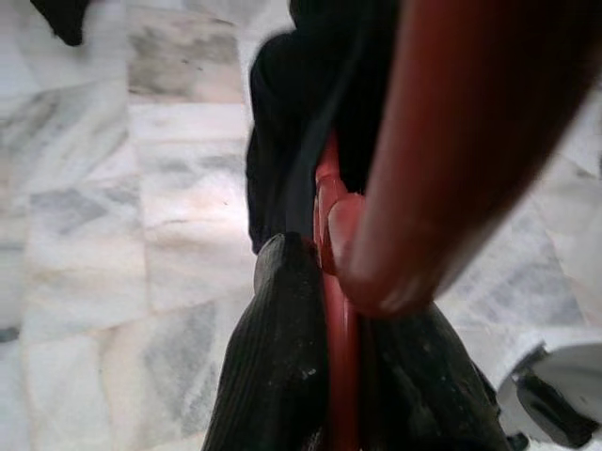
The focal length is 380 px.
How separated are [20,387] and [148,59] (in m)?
0.85

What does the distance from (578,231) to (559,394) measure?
2.226 ft

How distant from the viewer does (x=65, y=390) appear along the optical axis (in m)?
0.75

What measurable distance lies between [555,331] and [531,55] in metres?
0.95

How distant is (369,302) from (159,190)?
91.7 cm

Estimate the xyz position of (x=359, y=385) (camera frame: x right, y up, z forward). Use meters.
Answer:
(0.009, -0.027, 0.065)

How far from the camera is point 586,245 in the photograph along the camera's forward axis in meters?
0.88

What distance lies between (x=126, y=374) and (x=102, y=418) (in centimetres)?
8.6

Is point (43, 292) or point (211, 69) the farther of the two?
point (211, 69)

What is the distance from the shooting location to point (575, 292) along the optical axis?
33.21 inches

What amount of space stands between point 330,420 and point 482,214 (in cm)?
4.2

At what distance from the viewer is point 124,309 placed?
2.651ft

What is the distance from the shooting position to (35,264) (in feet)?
2.77

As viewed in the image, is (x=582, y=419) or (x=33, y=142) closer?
(x=582, y=419)

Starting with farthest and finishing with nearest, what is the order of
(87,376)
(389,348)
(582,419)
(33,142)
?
(33,142) → (87,376) → (582,419) → (389,348)

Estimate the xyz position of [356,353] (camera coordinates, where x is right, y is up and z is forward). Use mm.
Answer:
(9, -23, 68)

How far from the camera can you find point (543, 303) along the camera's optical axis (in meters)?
0.83

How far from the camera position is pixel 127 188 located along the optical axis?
2.985ft

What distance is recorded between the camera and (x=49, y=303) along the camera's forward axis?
32.08 inches

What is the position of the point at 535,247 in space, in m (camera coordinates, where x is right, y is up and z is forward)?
(0.527, -0.054, 0.877)

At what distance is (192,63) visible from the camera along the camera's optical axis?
1.05 m

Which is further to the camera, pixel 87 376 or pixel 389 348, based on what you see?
pixel 87 376

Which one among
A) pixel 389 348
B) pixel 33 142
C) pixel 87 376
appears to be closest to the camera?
pixel 389 348
